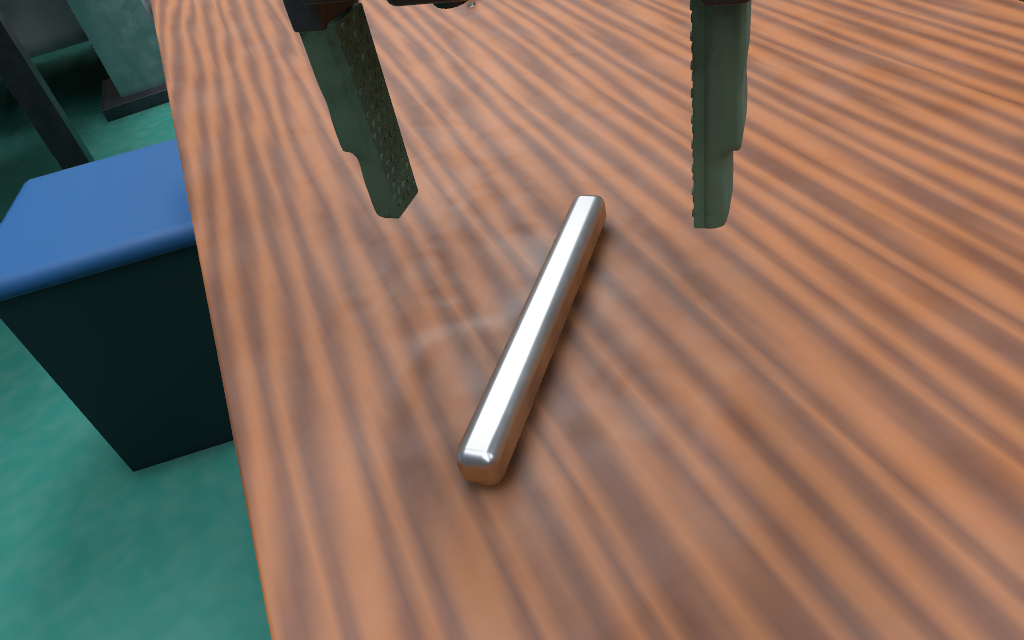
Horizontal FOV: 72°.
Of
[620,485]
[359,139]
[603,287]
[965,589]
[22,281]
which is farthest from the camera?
[22,281]

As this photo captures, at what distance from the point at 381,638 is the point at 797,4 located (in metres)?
0.493

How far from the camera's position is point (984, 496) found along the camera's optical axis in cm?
20.6

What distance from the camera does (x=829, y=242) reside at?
303 mm

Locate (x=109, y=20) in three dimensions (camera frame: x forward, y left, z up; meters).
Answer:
(2.732, 1.546, 1.150)

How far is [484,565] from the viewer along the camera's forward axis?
218mm

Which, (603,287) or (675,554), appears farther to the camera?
(603,287)

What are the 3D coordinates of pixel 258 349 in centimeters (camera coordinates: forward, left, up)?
(31.8, 11.3, -1.3)

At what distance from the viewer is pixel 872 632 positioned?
184 mm

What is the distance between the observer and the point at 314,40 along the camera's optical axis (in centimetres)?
23.2

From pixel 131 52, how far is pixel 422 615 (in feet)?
10.541

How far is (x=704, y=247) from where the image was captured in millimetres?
316

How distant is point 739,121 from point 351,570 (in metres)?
0.181

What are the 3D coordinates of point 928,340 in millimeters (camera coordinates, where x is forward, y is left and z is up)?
(253, -148, -7)

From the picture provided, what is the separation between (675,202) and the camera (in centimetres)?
34.6

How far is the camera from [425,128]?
458mm

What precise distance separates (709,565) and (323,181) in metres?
0.320

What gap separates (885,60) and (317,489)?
393mm

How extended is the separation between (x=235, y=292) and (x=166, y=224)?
2.772ft

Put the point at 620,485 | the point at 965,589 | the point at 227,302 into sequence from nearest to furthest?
1. the point at 965,589
2. the point at 620,485
3. the point at 227,302

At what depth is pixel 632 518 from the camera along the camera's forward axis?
0.726 ft

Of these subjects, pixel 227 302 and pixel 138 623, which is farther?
pixel 138 623

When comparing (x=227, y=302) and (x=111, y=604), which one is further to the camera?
(x=111, y=604)
